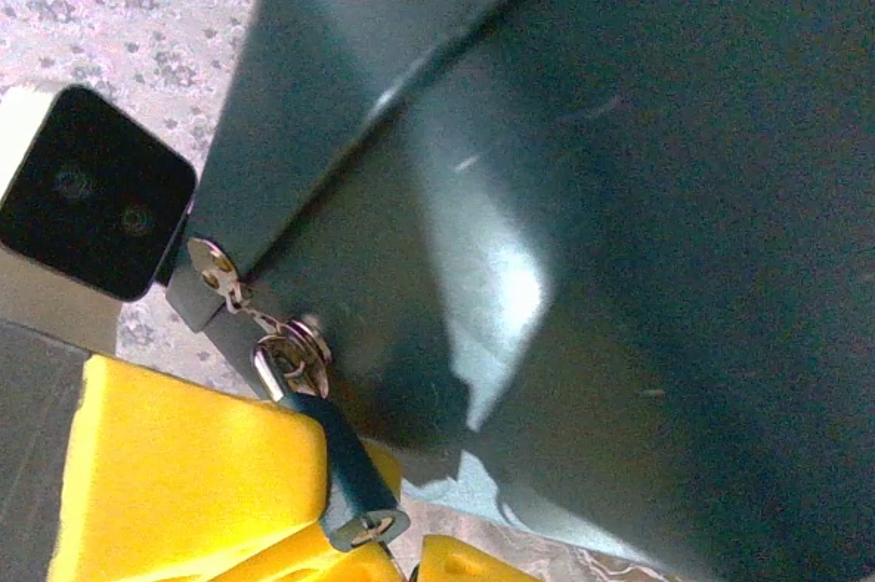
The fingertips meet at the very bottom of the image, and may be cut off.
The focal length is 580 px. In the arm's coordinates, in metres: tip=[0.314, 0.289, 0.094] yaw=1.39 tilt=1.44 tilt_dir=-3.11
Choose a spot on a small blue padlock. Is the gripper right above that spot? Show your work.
Small blue padlock: at (345, 461)
Going straight down, the gripper lands at: (410, 573)
Gap right in the picture: about 0.011 m (measured parallel to the ground, though from here the point appears left of the landing spot)
Gap up in the picture: about 0.009 m
Picture right, in the arm's axes = (cos(yaw), sin(yaw)) = (cos(1.39), sin(1.39)) = (0.180, 0.984)
Picture up, in the arm's axes = (-sin(yaw), cos(yaw)) = (-0.984, 0.180)
Move = gap right * picture right + gap up * picture up = 0.011 * (0.180, 0.984) + 0.009 * (-0.984, 0.180) = (-0.007, 0.012) m
Goal = tip + move = (0.314, 0.289) + (-0.007, 0.012) = (0.307, 0.301) m
Length of the move = sqrt((-0.007)^2 + 0.012^2) = 0.014 m
Lined up (within 0.02 m)? 0.014 < 0.02, so yes
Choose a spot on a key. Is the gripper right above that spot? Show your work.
Key: at (399, 570)
Going straight down, the gripper lands at: (410, 573)
Gap right in the picture: about 0.009 m
Gap up in the picture: about -0.006 m
Picture right, in the arm's axes = (cos(yaw), sin(yaw)) = (cos(1.39), sin(1.39)) = (0.180, 0.984)
Picture up, in the arm's axes = (-sin(yaw), cos(yaw)) = (-0.984, 0.180)
Move = gap right * picture right + gap up * picture up = 0.009 * (0.180, 0.984) + (-0.006) * (-0.984, 0.180) = (0.008, 0.008) m
Goal = tip + move = (0.314, 0.289) + (0.008, 0.008) = (0.322, 0.297) m
Length of the move = sqrt(0.008^2 + 0.008^2) = 0.011 m
Lined up (within 0.02 m)? 0.011 < 0.02, so yes
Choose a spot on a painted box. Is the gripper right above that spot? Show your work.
Painted box: at (594, 266)
Going straight down, the gripper lands at: (410, 573)
Gap right in the picture: about 0.060 m
Gap up in the picture: about -0.005 m (measured parallel to the ground, though from here the point appears above the landing spot)
Picture right, in the arm's axes = (cos(yaw), sin(yaw)) = (cos(1.39), sin(1.39)) = (0.180, 0.984)
Picture up, in the arm's axes = (-sin(yaw), cos(yaw)) = (-0.984, 0.180)
Move = gap right * picture right + gap up * picture up = 0.060 * (0.180, 0.984) + (-0.005) * (-0.984, 0.180) = (0.016, 0.058) m
Goal = tip + move = (0.314, 0.289) + (0.016, 0.058) = (0.330, 0.347) m
Length of the move = sqrt(0.016^2 + 0.058^2) = 0.060 m
Lined up (within 0.02 m)? 0.060 >= 0.02, so no
